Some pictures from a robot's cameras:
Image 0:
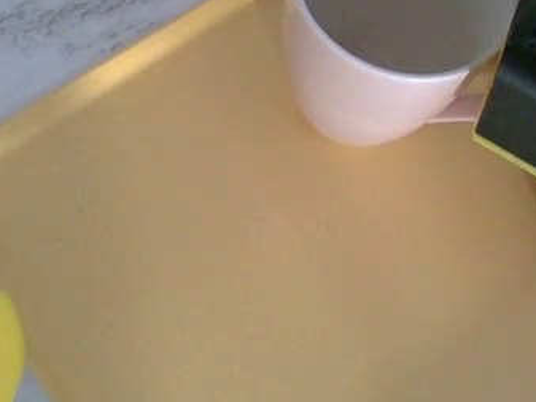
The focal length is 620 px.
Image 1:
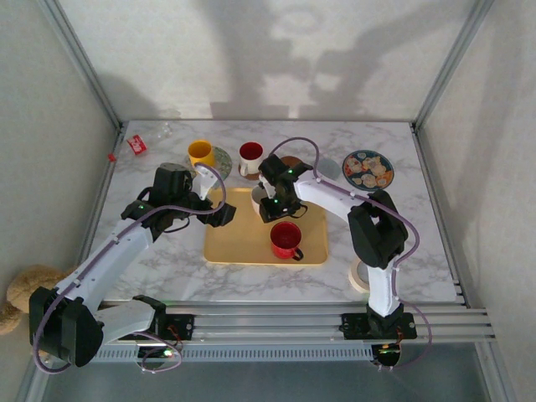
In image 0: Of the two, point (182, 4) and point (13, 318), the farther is point (182, 4).
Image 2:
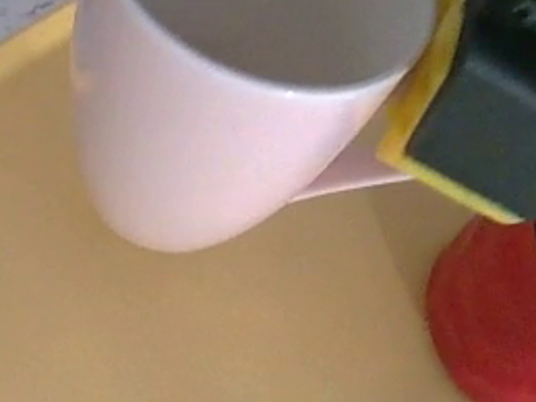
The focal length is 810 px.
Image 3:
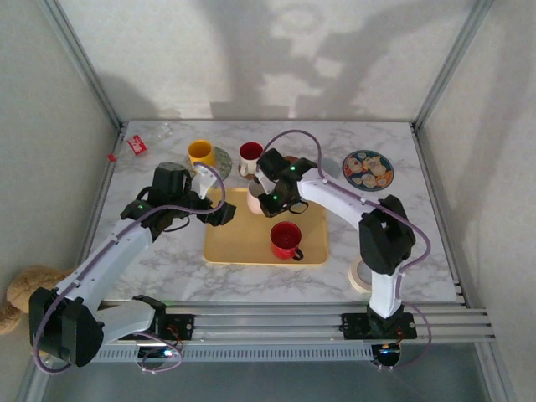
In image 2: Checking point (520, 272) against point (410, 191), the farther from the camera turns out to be point (410, 191).
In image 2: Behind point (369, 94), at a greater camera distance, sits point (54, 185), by 0.112 meters.
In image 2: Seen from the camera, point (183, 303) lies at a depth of 0.292 meters.
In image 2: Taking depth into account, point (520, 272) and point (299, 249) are 0.089 meters apart.
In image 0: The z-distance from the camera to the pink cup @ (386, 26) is 0.264 meters.
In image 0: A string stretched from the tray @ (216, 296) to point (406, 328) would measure 0.083 meters.
